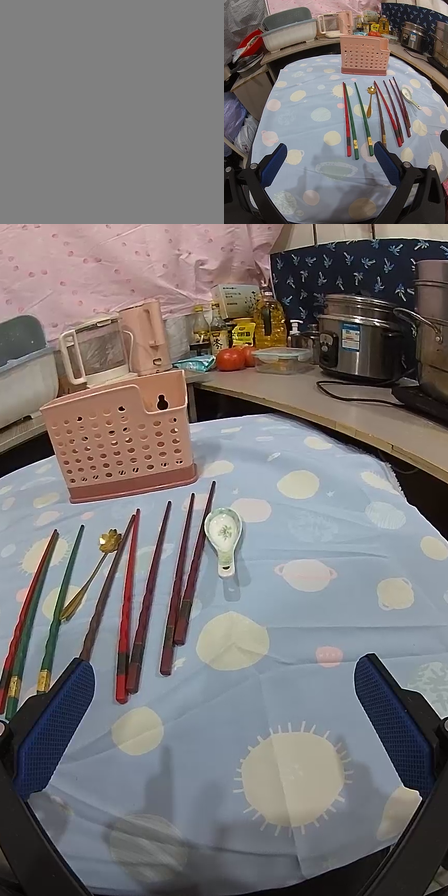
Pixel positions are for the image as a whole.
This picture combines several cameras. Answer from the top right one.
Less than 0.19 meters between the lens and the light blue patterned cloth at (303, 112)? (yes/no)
No

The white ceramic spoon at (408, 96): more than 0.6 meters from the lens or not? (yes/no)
No

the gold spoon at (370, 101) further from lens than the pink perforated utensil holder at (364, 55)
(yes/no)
No

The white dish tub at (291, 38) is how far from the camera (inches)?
Estimated at 21.4 inches.

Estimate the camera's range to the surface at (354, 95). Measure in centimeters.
I'd say 29.9 centimeters.

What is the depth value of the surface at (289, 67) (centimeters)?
About 47.8 centimeters from the camera.

